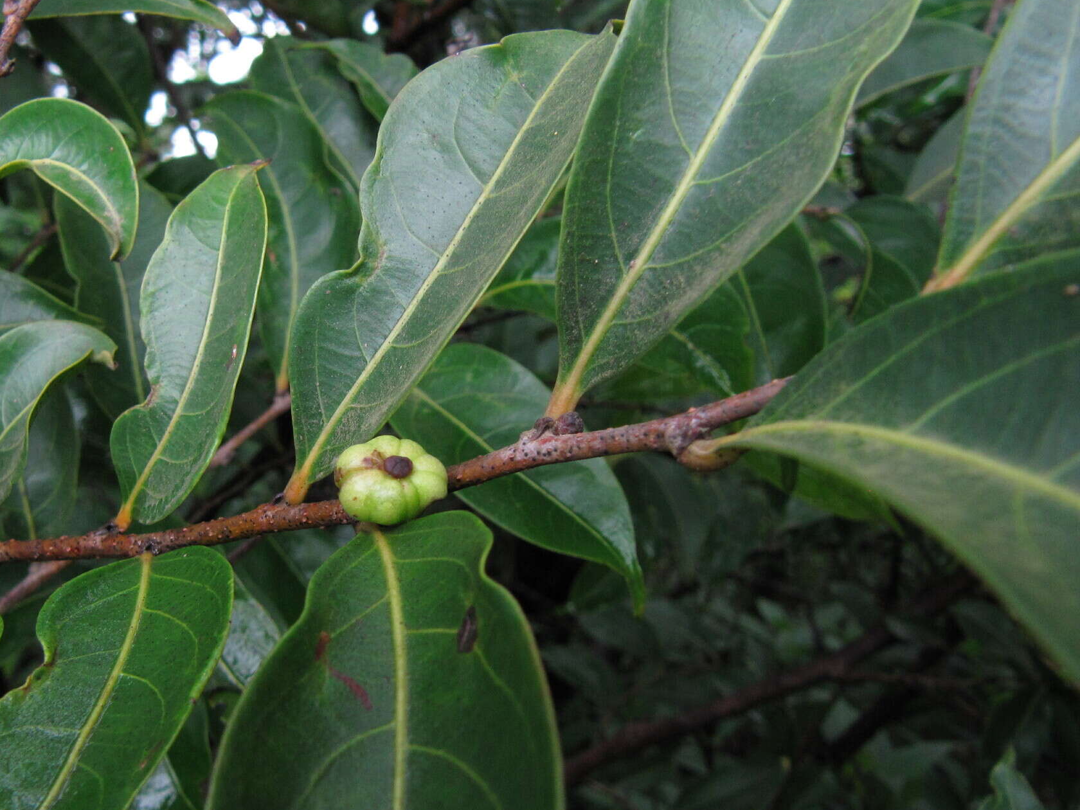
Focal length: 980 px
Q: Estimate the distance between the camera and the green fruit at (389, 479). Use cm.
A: 10.4
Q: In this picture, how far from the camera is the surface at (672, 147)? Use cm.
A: 10.8
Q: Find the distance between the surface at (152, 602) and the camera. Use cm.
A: 10.4
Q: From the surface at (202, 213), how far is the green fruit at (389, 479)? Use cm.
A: 3.9
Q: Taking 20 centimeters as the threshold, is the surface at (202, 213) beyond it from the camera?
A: No
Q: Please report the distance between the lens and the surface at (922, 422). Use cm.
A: 7.8
